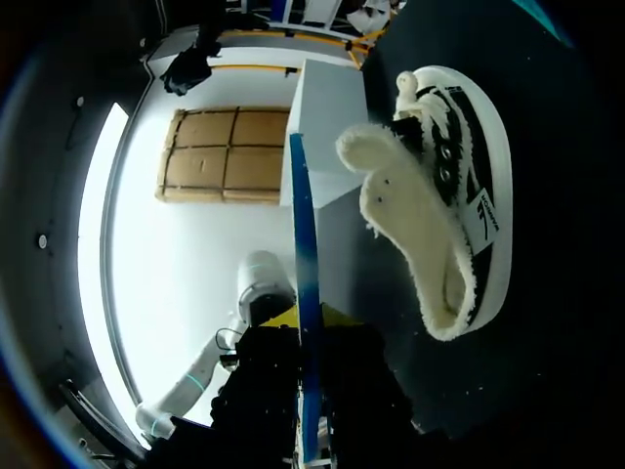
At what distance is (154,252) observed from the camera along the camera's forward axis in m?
1.318

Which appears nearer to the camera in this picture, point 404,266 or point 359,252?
point 404,266

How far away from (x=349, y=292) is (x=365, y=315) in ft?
0.294

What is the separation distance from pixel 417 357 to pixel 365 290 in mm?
174

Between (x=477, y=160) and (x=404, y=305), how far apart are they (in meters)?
0.206

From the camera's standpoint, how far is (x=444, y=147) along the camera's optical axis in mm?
100

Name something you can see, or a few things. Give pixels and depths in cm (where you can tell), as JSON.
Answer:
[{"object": "shoe", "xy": [439, 225]}, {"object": "white box", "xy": [327, 127], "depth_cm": 35.1}]

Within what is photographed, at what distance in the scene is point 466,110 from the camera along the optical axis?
0.105 metres

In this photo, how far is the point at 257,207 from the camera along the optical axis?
1523mm

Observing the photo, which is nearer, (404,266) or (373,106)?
(404,266)

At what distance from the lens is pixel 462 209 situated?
0.098m

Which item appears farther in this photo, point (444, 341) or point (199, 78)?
point (199, 78)

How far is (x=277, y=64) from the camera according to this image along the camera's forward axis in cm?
157.2

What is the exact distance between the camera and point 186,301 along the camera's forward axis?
1347 mm

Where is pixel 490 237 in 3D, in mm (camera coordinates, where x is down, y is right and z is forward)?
(4, 117, 99)

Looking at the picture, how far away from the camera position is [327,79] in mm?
356

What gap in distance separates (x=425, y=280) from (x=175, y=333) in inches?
72.76

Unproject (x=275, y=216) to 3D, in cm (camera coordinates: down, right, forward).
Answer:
(-11.7, -28.0, 154.4)
